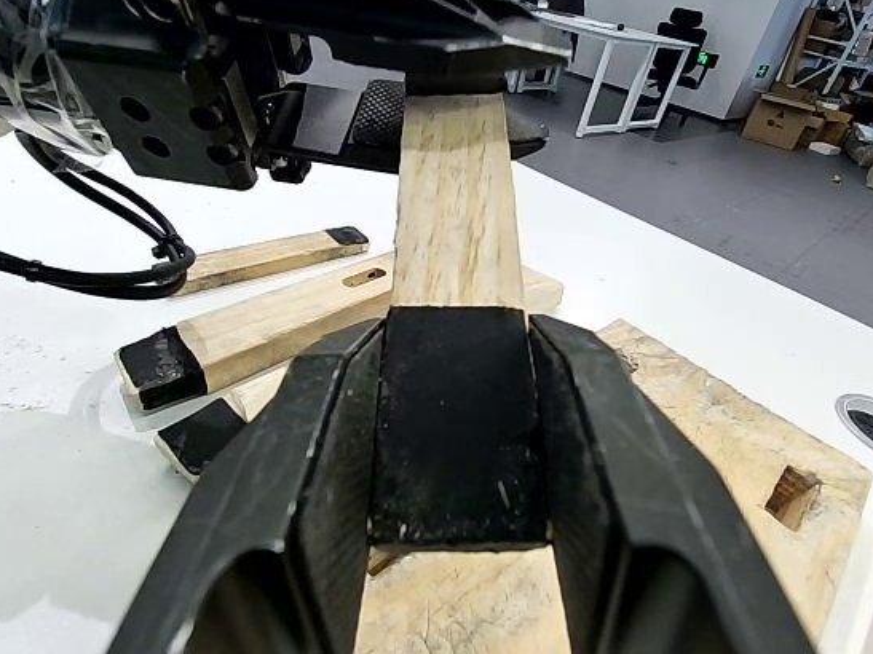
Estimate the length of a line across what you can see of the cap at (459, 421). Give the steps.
Actual span ≈ 4.3 cm
Edge pixels: (459, 307), (459, 549)
Apparent span = 549 − 307 = 242 px
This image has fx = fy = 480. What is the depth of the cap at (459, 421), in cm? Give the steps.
Depth = focal length × actual span ÷ apparent span = 480 × 4.3 ÷ 242 = 8.5 cm
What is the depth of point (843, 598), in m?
0.196
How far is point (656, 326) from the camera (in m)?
0.344
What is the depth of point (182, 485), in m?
0.194
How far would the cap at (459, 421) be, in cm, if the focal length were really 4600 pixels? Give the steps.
Depth = focal length × actual span ÷ apparent span = 4600 × 4.3 ÷ 242 = 81.7 cm
